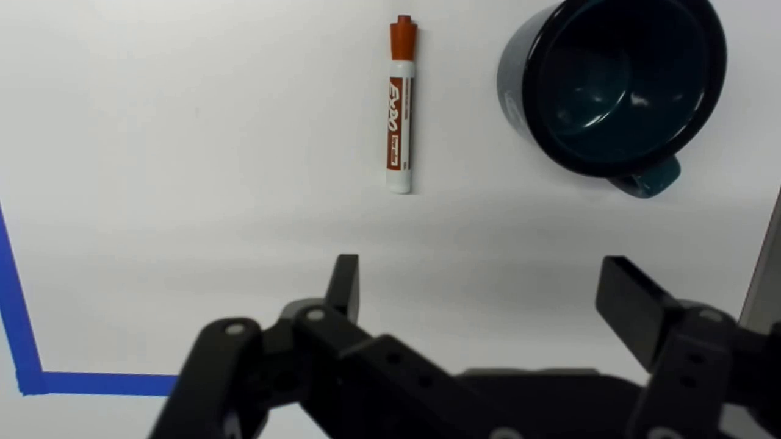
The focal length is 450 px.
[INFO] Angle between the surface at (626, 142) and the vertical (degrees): 6 deg
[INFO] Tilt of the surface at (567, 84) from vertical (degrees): 85 deg
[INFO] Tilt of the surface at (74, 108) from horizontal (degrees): 0 deg
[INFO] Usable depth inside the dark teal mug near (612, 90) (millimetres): 78 mm
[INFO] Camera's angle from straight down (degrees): 19 deg
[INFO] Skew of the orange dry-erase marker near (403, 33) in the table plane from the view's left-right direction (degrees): 89 deg
